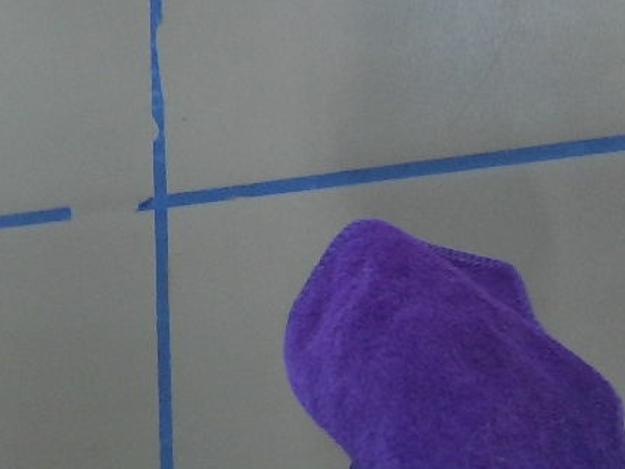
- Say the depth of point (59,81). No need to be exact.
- Approximately 52 centimeters.
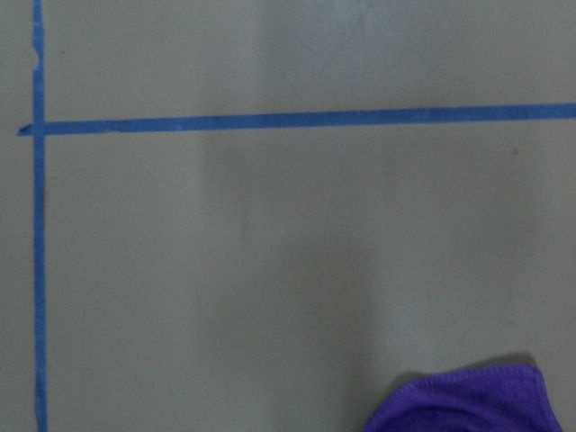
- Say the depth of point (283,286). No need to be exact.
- Approximately 30 centimeters.
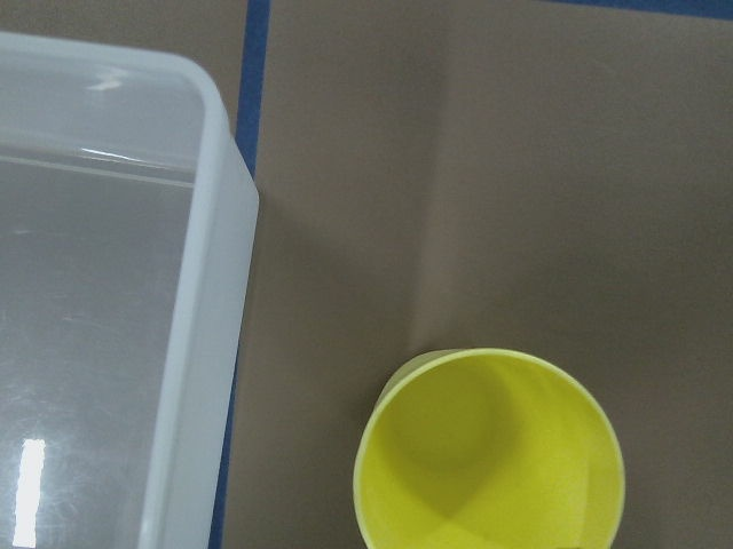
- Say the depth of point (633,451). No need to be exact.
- Approximately 24 centimeters.
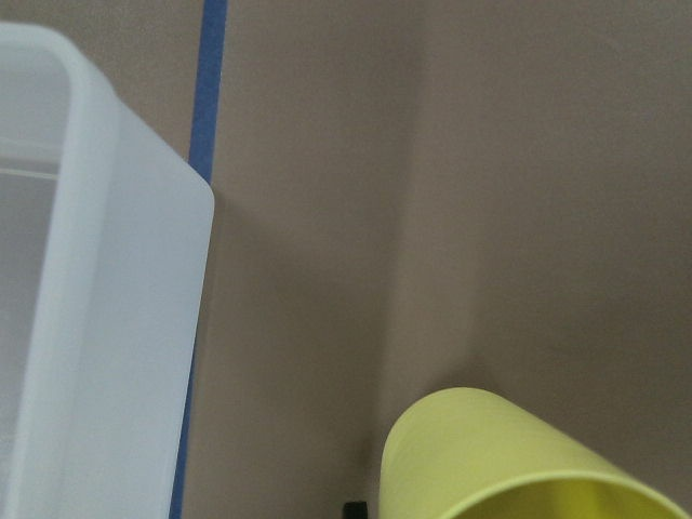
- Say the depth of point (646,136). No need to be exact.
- Approximately 19 centimeters.
